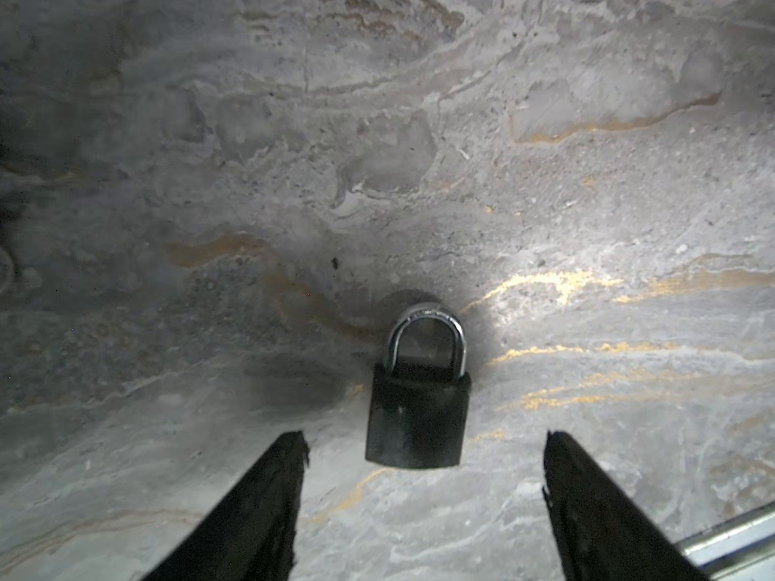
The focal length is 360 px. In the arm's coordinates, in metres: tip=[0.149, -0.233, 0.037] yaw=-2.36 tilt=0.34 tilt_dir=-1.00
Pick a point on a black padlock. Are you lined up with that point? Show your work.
Black padlock: pixel (419, 396)
Spot straight below the gripper: (419, 414)
Offset right in the picture ≈ 0.001 m
Offset up in the picture ≈ 0.006 m
Picture right, in the arm's axes = (cos(yaw), sin(yaw)) = (cos(-2.36), sin(-2.36)) = (-0.710, -0.704)
Picture up, in the arm's axes = (-sin(yaw), cos(yaw)) = (0.704, -0.710)
Move = offset right · picture right + offset up · picture up = 0.001 · (-0.710, -0.704) + 0.006 · (0.704, -0.710) = (0.004, -0.005) m
Target = tip + move = (0.149, -0.233) + (0.004, -0.005) = (0.153, -0.238) m
Distance to move = √(0.004² + (-0.005)²) = 0.006 m
Lined up (within 0.02 m)? 0.006 < 0.02, so yes
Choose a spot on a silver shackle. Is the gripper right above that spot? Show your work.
Silver shackle: pixel (426, 310)
Spot straight below the gripper: (419, 414)
Offset right in the picture ≈ 0.003 m
Offset up in the picture ≈ 0.029 m
Picture right, in the arm's axes = (cos(yaw), sin(yaw)) = (cos(-2.36), sin(-2.36)) = (-0.710, -0.704)
Picture up, in the arm's axes = (-sin(yaw), cos(yaw)) = (0.704, -0.710)
Move = offset right · picture right + offset up · picture up = 0.003 · (-0.710, -0.704) + 0.029 · (0.704, -0.710) = (0.018, -0.023) m
Target = tip + move = (0.149, -0.233) + (0.018, -0.023) = (0.167, -0.256) m
Distance to move = √(0.018² + (-0.023)²) = 0.029 m
Lined up (within 0.02 m)? 0.029 ≥ 0.02, so no
